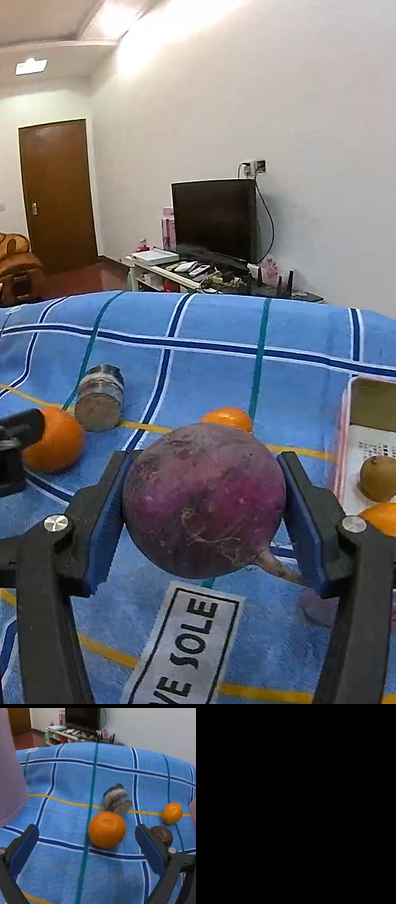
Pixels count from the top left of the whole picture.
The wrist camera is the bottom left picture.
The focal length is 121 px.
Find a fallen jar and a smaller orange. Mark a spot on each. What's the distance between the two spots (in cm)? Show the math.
Fallen jar: at (118, 799), depth ≈ 16.7 cm
Smaller orange: at (172, 813), depth ≈ 15.8 cm
Gap in the image plane ≈ 9.7 cm
Depth gap = 16.7 - 15.8 = 0.9 cm
Total distance = √(gap in the image plane² + depth gap²) = √(9.7² + 0.9²) = 9.7 cm
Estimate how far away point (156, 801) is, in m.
0.20
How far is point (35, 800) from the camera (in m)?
0.20
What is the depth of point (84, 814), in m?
0.18
